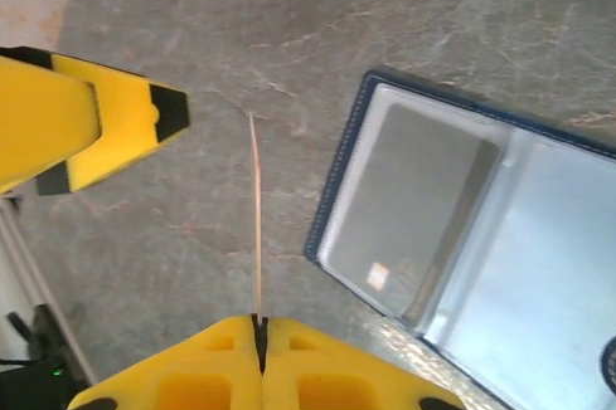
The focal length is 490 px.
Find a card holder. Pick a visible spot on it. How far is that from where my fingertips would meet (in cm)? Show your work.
Where the fingertips would meet: pixel (267, 343), depth ≈ 9.3 cm
Card holder: pixel (503, 232), depth ≈ 18.5 cm
Forward = object depth − fingertip depth = 18.5 − 9.3 = 9.2 cm
Right of the fingertips ≈ 8.9 cm
Down from the fingertips ≈ -0.7 cm
Total distance = √(forward² + right² + down²) = √(9.2² + 8.9² + (-0.7)²) = 12.8 cm
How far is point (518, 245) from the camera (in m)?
0.18
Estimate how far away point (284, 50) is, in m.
0.29
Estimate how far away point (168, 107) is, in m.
0.19
